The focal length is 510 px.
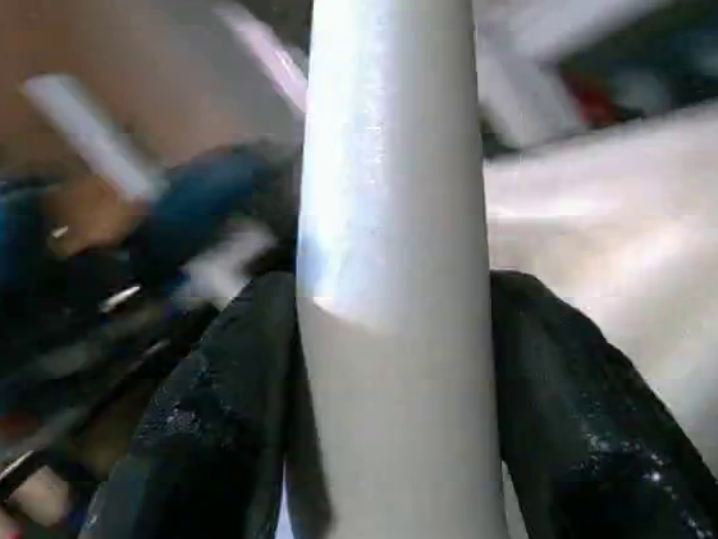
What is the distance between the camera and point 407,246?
8.5 cm

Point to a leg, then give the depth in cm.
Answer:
[387,205], 8.7 cm

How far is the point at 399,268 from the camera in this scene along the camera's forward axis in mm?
84

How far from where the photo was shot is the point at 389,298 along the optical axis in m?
0.08

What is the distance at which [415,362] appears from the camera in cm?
7.9

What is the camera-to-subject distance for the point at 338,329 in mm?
83

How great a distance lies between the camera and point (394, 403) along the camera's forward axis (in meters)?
0.08

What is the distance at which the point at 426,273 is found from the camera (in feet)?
0.28

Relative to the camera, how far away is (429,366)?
3.13 inches
